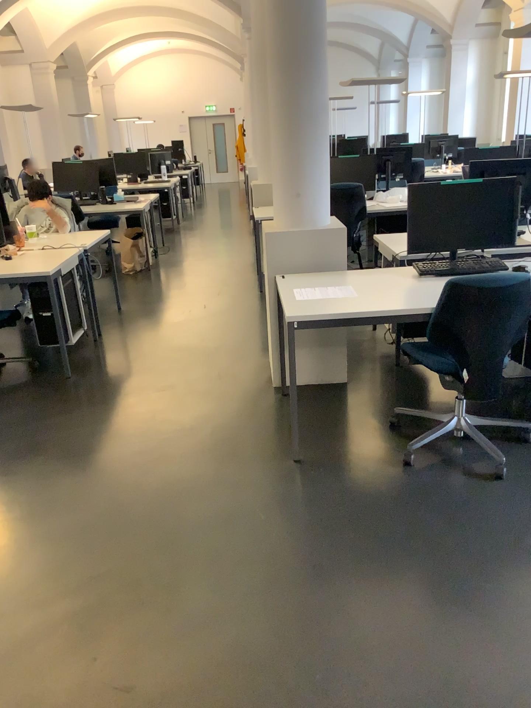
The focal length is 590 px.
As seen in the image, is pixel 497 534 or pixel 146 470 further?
pixel 146 470

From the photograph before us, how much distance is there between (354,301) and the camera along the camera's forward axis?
8.96 feet

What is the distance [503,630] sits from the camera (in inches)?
71.5

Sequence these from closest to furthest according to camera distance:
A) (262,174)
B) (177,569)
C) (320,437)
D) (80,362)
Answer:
(177,569) → (320,437) → (262,174) → (80,362)

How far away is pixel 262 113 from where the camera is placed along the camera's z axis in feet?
10.8

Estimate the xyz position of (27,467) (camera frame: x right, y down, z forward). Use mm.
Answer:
(-1163, 595, 2898)

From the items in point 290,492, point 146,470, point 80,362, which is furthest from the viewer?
point 80,362

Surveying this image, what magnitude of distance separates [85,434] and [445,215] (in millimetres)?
2235

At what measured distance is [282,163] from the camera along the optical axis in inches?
133

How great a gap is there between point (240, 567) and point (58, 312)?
8.24 ft

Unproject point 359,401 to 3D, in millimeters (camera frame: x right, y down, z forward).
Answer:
(550, 316, 3406)

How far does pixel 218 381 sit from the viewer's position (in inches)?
149

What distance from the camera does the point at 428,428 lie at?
2.97 m

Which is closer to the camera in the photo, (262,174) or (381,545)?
(381,545)

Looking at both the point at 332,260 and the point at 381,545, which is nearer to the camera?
the point at 381,545

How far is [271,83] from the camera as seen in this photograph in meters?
3.20

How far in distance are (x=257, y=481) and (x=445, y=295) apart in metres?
1.17

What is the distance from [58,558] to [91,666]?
0.56 m

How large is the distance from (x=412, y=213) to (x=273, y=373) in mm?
1262

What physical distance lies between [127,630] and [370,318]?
60.1 inches

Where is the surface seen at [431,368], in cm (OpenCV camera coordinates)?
(77, 10, 272)

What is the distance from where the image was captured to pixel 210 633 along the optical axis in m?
1.86

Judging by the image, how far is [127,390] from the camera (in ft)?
12.2
